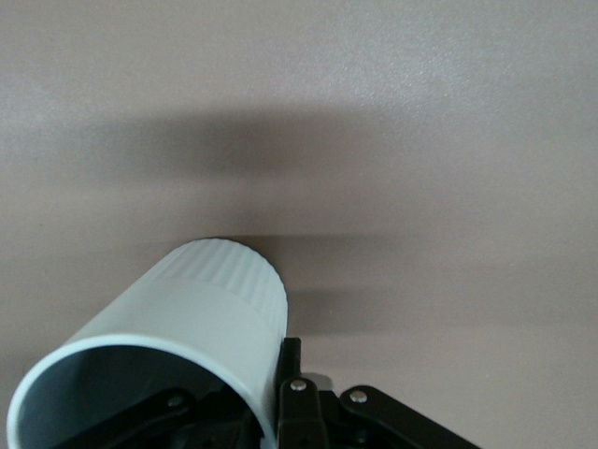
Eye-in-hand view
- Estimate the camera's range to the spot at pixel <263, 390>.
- 11.2 centimeters
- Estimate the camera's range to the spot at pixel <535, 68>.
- 15.2 centimeters
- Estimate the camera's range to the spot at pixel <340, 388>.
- 21.5 centimeters
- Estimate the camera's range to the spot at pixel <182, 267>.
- 14.7 centimeters
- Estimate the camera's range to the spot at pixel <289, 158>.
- 17.2 centimeters
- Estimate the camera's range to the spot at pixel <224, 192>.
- 17.9 centimeters
